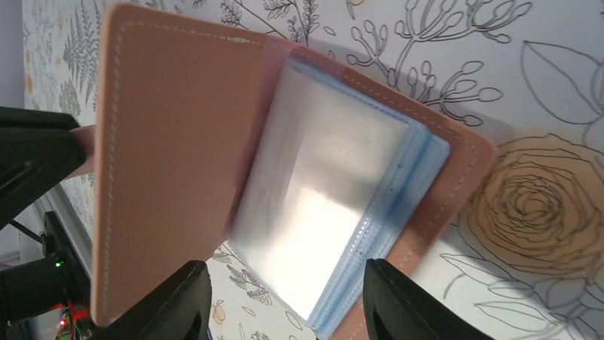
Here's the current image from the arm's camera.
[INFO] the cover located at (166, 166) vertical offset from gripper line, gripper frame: 2.5 cm up
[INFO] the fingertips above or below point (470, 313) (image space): Above
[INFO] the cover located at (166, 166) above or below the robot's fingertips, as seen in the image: Above
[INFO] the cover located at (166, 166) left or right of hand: Left
